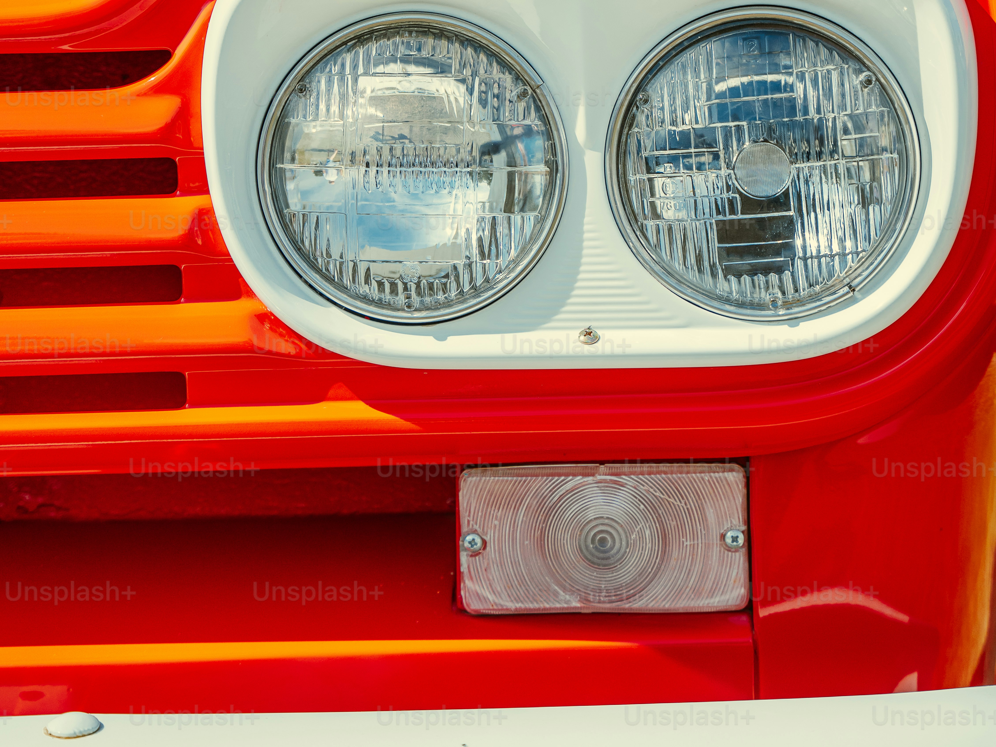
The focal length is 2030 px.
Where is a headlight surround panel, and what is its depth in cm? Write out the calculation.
Location: (584, 77)
Edges: (208, 130), (974, 110)
Size in the image = sqrt((974 - 208)**2 + (130 - 110)**2) = 766 px
Real size ~ 36.0 cm
Distance = focal length * real size / size in the image = 2030 * 36.0 / 766 = 95.4 cm
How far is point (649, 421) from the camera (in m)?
0.969
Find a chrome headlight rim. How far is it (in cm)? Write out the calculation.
Location: (814, 28)
Edges: (685, 24), (850, 302)
Size in the image = sqrt((850 - 685)**2 + (302 - 24)**2) = 323 px
Real size ~ 15.3 cm
Distance = focal length * real size / size in the image = 2030 * 15.3 / 323 = 96.2 cm
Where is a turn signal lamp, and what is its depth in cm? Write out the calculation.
Location: (601, 538)
Edges: (459, 541), (743, 534)
Size in the image = sqrt((743 - 459)**2 + (541 - 534)**2) = 284 px
Real size ~ 13.9 cm
Distance = focal length * real size / size in the image = 2030 * 13.9 / 284 = 99.4 cm
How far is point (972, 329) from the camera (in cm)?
97.1
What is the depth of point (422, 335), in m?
0.952
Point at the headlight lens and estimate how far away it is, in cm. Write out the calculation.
Location: (411, 170)
Edges: (263, 189), (563, 146)
Size in the image = sqrt((563 - 263)**2 + (189 - 146)**2) = 303 px
Real size ~ 14.4 cm
Distance = focal length * real size / size in the image = 2030 * 14.4 / 303 = 96.5 cm
